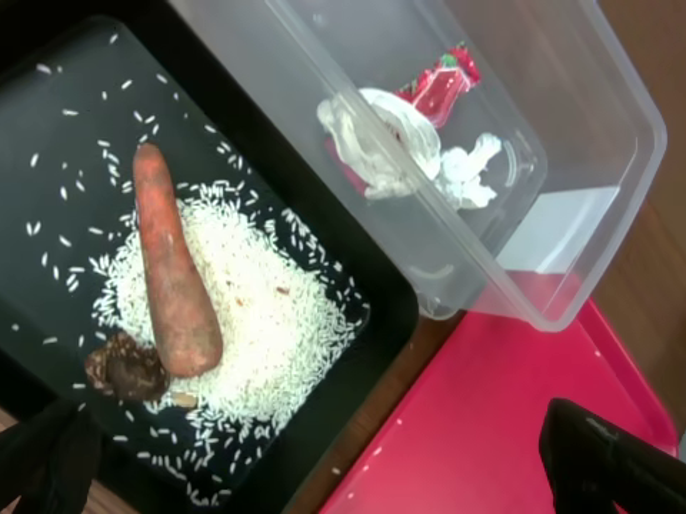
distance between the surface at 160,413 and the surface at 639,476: 9.3in
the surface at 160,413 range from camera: 9.8in
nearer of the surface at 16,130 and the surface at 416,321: The surface at 16,130
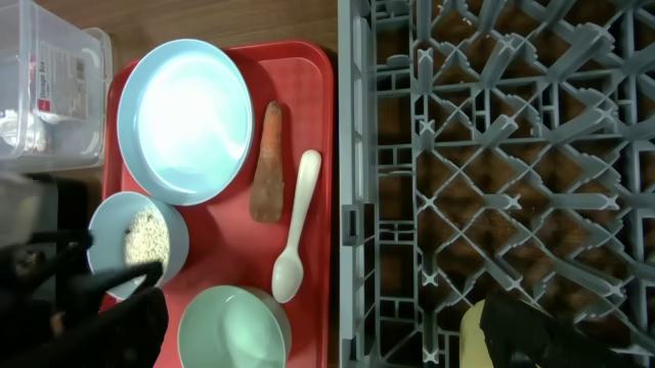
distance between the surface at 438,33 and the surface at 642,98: 6.7in
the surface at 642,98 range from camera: 10.2in
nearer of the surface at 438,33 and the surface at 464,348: The surface at 464,348
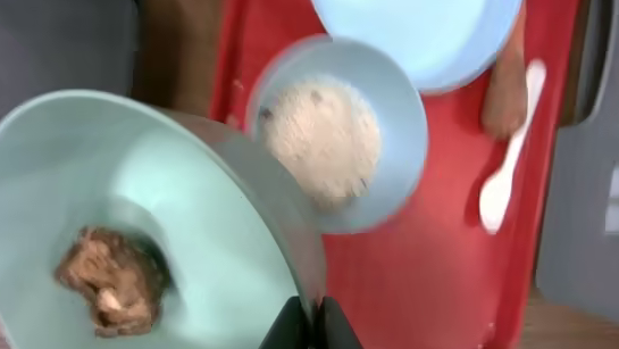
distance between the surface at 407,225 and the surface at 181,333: 8.0in
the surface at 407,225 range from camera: 11.7in
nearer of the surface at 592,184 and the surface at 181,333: The surface at 181,333
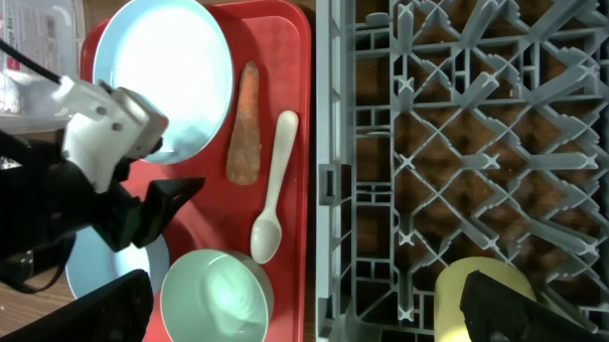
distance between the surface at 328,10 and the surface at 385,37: 3.7in
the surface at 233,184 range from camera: 14.2in
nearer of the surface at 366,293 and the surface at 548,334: The surface at 548,334
